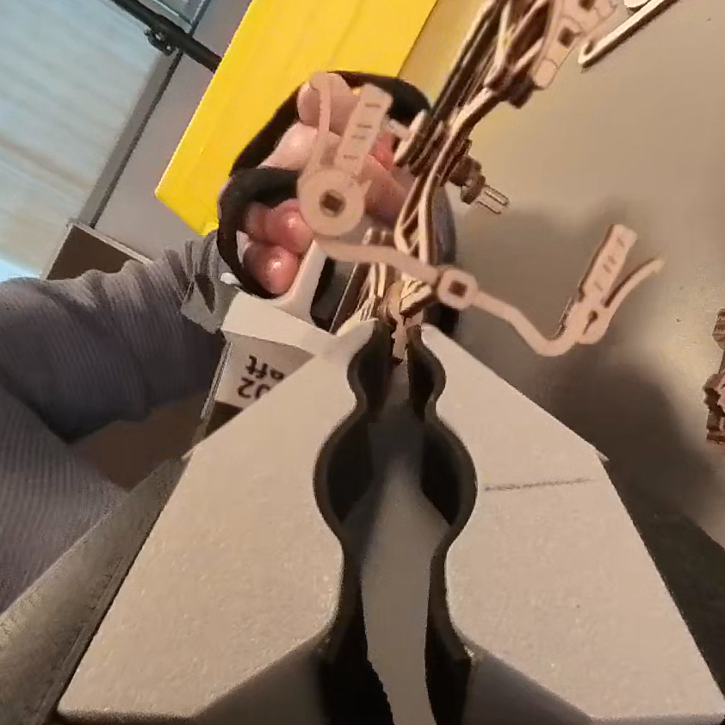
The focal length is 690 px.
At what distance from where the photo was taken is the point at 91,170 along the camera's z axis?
279.2cm

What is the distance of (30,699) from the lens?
0.218 feet

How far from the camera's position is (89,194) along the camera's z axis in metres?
2.809

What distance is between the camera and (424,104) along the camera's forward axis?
27.2 centimetres

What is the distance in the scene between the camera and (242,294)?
0.699 ft

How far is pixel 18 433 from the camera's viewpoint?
0.387m

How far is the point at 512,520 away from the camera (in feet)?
0.277

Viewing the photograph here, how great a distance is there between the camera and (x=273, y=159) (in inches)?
10.83

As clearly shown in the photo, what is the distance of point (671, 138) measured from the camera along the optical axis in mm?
240
